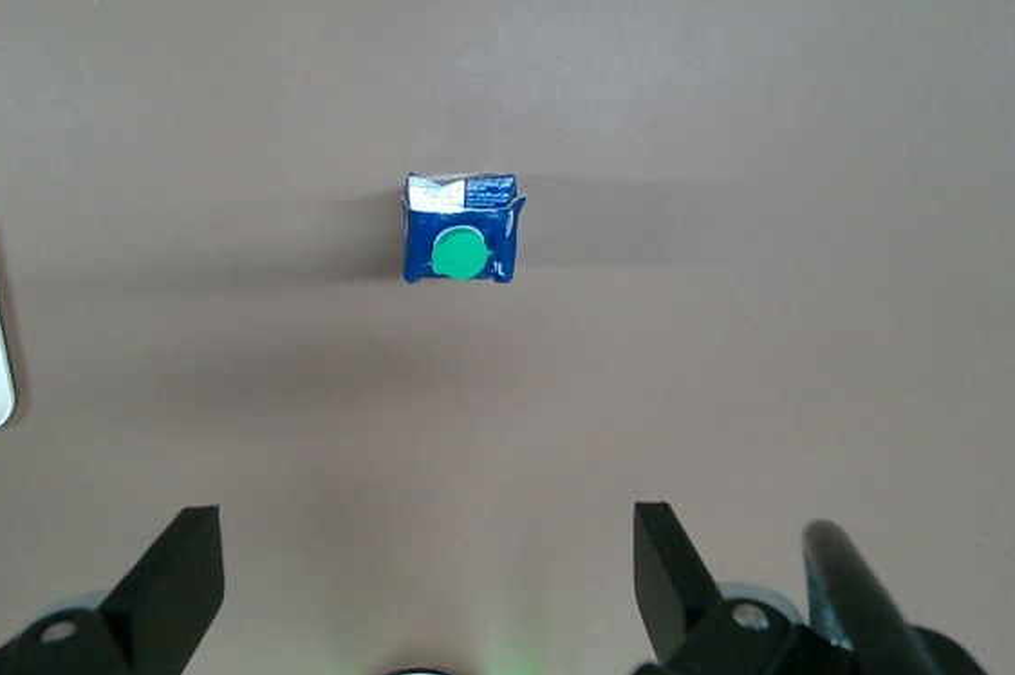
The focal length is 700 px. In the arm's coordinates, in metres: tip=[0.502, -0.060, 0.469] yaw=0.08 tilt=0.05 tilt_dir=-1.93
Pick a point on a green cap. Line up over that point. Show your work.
Green cap: at (459, 257)
Where the gripper would land: (466, 244)
Offset right in the picture ≈ 0.000 m
Offset up in the picture ≈ 0.020 m
Picture right, in the arm's axes = (cos(yaw), sin(yaw)) = (cos(0.08), sin(0.08)) = (0.997, 0.080)
Picture up, in the arm's axes = (-sin(yaw), cos(yaw)) = (-0.080, 0.997)
Move = offset right * picture right + offset up * picture up = 0.000 * (0.997, 0.080) + 0.020 * (-0.080, 0.997) = (-0.002, 0.020) m
New position = tip + move = (0.502, -0.060) + (-0.002, 0.020) = (0.500, -0.040) m
Distance to move = sqrt((-0.002)^2 + 0.020^2) = 0.02010 m
Lined up to begin with (within 0.02 m)? 0.02010 >= 0.02, so no
